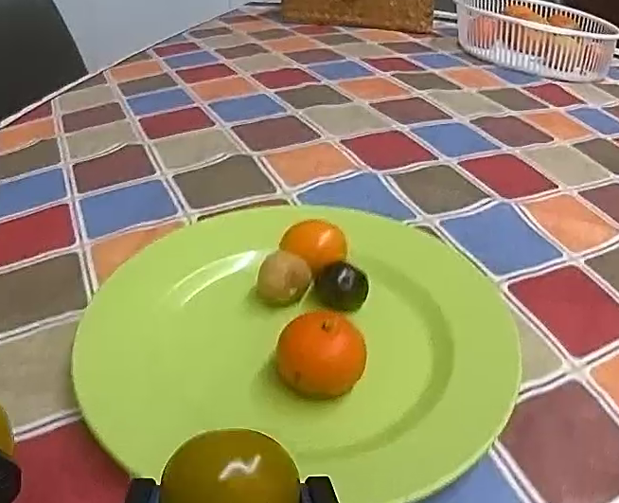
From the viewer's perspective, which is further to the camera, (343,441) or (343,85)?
(343,85)

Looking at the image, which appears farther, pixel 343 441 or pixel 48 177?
pixel 48 177

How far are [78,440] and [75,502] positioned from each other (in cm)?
3.4

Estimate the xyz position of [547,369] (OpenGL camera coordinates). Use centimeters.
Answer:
(12.6, -5.7, -28.4)

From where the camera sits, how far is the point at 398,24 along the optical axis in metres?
0.893

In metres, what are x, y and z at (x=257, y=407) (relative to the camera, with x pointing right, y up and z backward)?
(-0.023, -0.070, -0.255)

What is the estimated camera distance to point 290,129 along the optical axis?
0.532 m

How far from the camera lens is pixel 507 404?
0.238 meters

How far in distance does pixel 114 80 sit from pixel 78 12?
30.06 inches

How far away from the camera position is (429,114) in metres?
0.574

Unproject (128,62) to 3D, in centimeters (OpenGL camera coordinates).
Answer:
(-24.4, 27.1, -76.4)

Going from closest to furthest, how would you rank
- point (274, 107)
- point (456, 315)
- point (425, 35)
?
1. point (456, 315)
2. point (274, 107)
3. point (425, 35)

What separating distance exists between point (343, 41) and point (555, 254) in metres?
0.560

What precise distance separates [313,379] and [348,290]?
67 millimetres

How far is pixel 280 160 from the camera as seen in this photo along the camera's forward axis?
18.73 inches

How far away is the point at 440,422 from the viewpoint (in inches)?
9.32

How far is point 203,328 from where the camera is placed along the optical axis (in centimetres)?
29.7

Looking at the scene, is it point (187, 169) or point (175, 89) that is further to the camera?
point (175, 89)

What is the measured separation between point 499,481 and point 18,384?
0.238 m

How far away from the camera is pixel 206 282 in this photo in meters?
0.326

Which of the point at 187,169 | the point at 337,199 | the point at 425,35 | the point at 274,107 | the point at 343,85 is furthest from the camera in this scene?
the point at 425,35

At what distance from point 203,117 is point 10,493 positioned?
0.492 m

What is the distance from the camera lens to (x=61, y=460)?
0.755 feet
